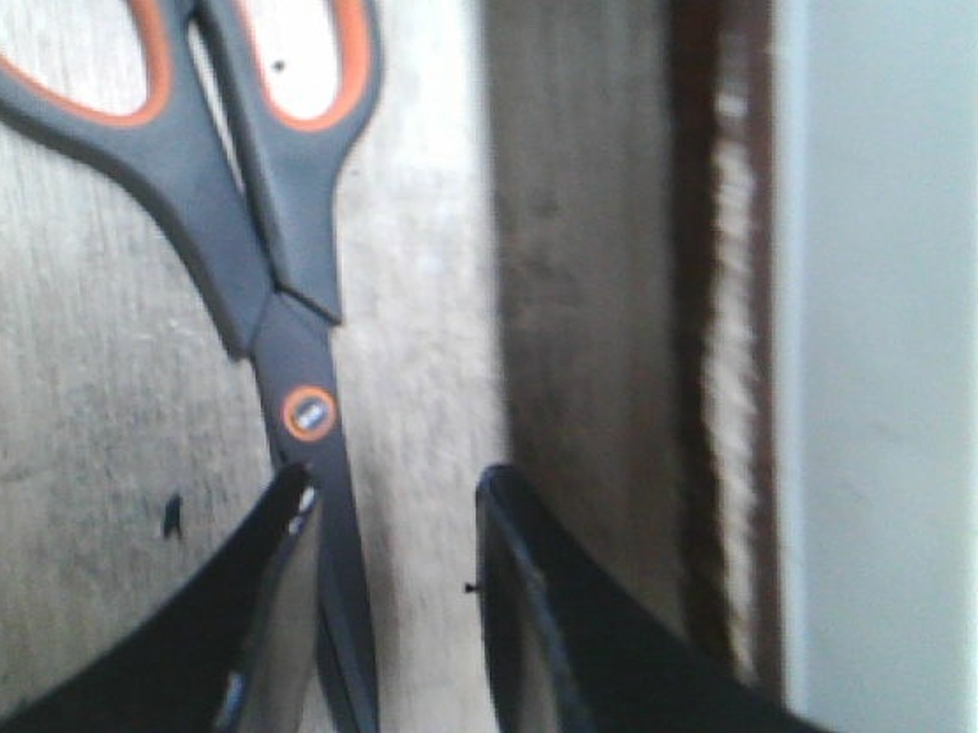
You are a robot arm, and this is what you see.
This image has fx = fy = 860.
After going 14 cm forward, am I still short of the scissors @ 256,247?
Nope.
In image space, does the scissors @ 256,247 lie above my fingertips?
Yep.
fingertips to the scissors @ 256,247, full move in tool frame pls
31 mm to the left, 21 mm up, 60 mm forward.
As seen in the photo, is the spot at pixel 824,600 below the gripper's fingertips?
Yep.
